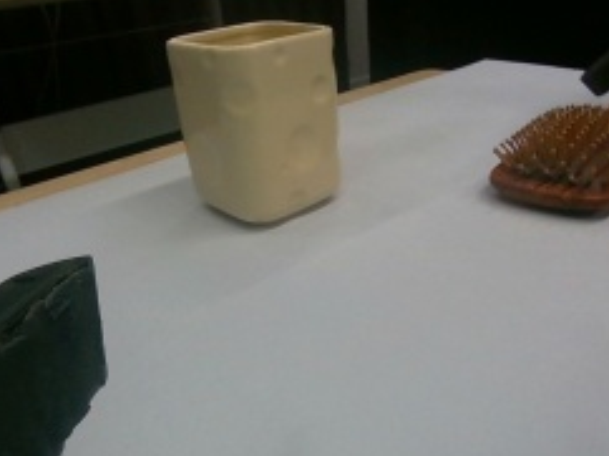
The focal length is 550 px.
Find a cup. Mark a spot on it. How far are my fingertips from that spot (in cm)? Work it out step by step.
Where the fingertips would meet: pixel (366, 296), depth ≈ 11.4 cm
Cup: pixel (255, 84), depth ≈ 30.3 cm
Ahead = object depth - fingertip depth = 30.3 - 11.4 = 18.9 cm
Right of the fingertips ≈ -4.5 cm
Down from the fingertips ≈ -10.5 cm
Total distance = √(ahead² + right² + down²) = √(18.9² + (-4.5)² + (-10.5)²) = 22.1 cm
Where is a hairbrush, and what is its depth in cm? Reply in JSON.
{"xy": [577, 154], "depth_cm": 34.6}
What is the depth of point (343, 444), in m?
0.20
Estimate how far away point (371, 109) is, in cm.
57.3
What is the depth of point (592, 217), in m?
0.33
